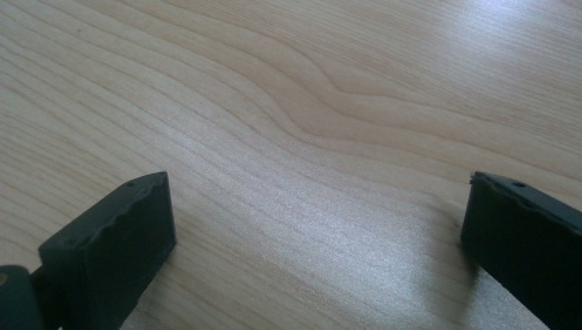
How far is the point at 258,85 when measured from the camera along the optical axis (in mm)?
125

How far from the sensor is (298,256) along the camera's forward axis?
0.094 meters

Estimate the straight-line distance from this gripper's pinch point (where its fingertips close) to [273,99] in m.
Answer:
0.038

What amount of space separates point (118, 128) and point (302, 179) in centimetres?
7.4

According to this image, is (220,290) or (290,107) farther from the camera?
(290,107)

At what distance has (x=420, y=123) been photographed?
11.6 centimetres

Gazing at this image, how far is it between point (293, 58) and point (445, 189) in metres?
0.082

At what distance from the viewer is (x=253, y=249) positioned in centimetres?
9.5

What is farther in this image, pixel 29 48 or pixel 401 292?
pixel 29 48

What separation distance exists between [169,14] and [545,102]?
17.2cm

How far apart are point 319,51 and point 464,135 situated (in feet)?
0.229

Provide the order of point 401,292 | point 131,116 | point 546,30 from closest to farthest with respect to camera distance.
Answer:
1. point 401,292
2. point 131,116
3. point 546,30

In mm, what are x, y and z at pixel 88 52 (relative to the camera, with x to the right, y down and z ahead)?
(-91, -50, 134)

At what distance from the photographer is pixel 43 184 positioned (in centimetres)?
10.5

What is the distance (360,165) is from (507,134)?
60 millimetres

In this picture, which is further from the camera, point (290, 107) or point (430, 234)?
point (290, 107)

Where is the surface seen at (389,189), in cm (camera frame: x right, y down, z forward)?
(3.4, 0.9, 10.4)

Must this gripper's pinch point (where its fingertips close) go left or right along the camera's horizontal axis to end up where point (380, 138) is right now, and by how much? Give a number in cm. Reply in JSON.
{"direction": "right", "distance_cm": 2.6}

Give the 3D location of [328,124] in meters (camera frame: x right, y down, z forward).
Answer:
(0.015, -0.016, 0.116)

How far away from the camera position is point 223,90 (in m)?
0.124

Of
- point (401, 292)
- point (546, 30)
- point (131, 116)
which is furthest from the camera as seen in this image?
point (546, 30)

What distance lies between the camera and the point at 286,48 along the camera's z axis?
134 millimetres

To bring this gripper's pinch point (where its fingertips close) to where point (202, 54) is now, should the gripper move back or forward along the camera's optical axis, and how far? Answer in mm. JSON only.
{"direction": "forward", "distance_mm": 21}

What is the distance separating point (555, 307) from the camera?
0.061 meters

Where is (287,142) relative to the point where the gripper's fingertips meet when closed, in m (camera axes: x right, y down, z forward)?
(-0.010, -0.015, 0.000)

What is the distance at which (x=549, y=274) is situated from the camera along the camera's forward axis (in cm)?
6.2

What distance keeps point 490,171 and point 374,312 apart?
66 millimetres
